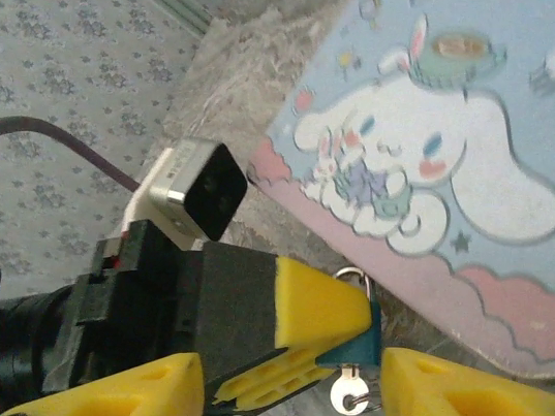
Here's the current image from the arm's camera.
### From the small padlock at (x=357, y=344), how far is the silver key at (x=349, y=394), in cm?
2 centimetres

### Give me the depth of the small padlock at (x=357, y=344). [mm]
146 millimetres

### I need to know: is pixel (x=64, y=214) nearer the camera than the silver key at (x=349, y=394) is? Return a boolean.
false

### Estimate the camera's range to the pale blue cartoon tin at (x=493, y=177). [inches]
4 inches

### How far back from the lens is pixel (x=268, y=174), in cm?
20 centimetres

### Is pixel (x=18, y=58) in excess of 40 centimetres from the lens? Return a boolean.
true

